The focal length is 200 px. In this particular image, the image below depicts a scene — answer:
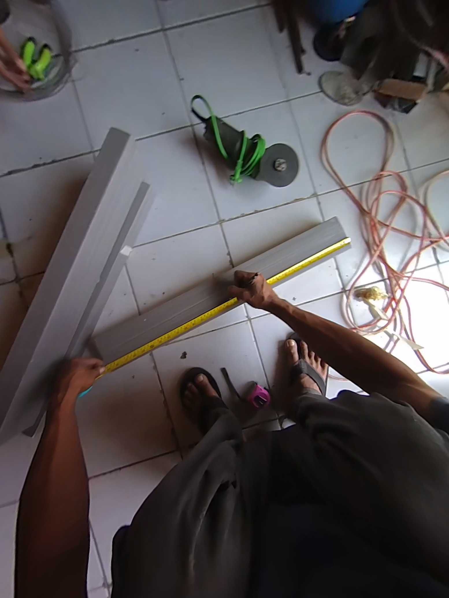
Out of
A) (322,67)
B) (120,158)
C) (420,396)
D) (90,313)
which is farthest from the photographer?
(322,67)

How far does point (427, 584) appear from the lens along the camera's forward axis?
0.428 ft

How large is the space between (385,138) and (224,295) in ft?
2.18

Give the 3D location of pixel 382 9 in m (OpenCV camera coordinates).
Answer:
(0.414, -0.759, 0.517)

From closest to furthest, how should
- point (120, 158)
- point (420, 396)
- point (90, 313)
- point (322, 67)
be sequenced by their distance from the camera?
point (420, 396) → point (120, 158) → point (90, 313) → point (322, 67)

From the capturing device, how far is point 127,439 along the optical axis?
61.0 cm

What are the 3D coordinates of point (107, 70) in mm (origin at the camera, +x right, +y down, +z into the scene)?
(-344, -670, 580)

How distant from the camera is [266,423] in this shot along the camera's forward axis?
58.5 cm

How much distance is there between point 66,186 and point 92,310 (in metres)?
0.38

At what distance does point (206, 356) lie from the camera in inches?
23.10

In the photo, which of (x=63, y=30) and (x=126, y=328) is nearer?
(x=126, y=328)

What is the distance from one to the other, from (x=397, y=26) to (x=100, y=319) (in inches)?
43.79

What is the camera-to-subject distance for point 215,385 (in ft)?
1.87

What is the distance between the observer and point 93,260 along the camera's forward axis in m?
0.47

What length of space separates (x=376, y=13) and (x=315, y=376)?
982 millimetres

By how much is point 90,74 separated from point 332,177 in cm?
77.1

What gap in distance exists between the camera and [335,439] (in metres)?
0.22

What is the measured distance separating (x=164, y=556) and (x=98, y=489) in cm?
57.2

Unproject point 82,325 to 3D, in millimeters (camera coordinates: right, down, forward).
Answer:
(-372, 69, 519)

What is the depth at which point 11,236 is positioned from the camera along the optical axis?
562 millimetres

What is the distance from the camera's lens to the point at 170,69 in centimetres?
58.1

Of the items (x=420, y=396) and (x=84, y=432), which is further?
(x=84, y=432)

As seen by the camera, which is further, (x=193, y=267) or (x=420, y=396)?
(x=193, y=267)
